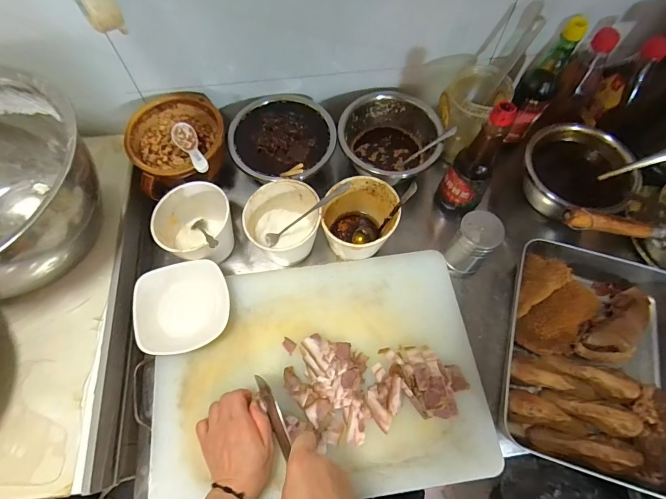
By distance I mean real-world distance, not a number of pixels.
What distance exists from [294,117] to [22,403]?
0.543 m

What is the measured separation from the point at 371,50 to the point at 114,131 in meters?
0.470

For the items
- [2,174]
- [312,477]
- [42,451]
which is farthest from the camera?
[2,174]

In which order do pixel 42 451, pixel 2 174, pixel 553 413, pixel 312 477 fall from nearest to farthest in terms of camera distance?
pixel 312 477 < pixel 42 451 < pixel 553 413 < pixel 2 174

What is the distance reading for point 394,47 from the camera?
0.665 meters

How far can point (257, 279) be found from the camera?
57.5 cm

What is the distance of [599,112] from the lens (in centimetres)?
63.3

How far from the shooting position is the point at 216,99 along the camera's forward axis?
633 millimetres

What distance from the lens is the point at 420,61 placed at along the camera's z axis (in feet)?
2.042

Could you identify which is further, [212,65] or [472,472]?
[212,65]

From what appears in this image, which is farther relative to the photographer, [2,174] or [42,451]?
[2,174]

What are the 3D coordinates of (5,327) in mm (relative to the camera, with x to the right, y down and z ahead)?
(-438, 104, 501)

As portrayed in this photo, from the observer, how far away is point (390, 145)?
0.680 metres

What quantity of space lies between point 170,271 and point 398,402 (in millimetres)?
363

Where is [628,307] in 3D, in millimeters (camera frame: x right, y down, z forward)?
(416, 81, 527)

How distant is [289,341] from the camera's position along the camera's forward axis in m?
0.537

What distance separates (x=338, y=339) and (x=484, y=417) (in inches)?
8.64

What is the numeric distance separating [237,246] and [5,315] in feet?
1.050

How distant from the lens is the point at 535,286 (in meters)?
0.544

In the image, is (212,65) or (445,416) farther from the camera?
(212,65)

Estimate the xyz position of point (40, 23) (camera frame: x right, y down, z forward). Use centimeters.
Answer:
(-39.0, -30.1, 49.8)

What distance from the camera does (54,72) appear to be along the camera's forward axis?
541mm

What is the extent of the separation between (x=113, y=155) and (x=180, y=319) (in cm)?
31.0
